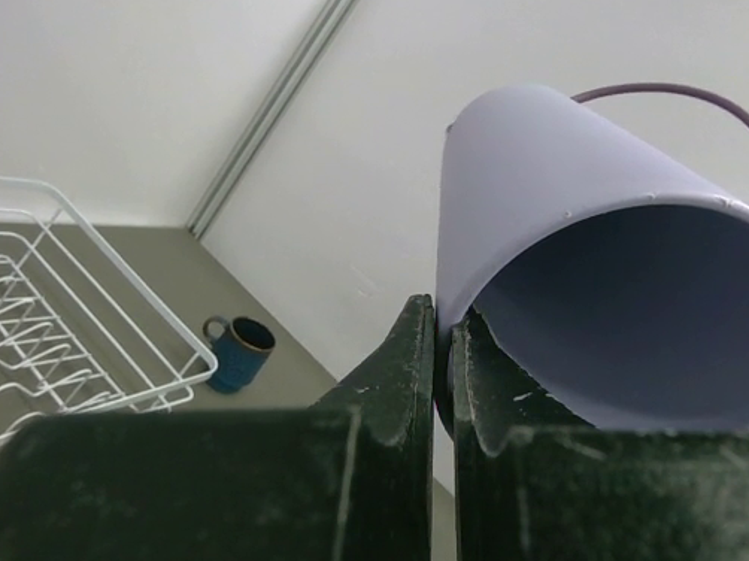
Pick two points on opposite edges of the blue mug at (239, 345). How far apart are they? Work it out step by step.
Physical span ≈ 9.0 cm
Endpoints: (239, 317), (239, 390)
Span in the image = 390 − 317 = 73 px
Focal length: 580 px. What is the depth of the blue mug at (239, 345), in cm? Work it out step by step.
Distance = focal length × physical span ÷ span in the image = 580 × 9.0 ÷ 73 = 71.5 cm
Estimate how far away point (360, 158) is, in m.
0.964
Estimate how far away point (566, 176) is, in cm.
12.5
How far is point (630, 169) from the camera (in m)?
0.120
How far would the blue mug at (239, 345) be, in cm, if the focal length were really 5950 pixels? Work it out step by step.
Distance = focal length × physical span ÷ span in the image = 5950 × 9.0 ÷ 73 = 733.6 cm
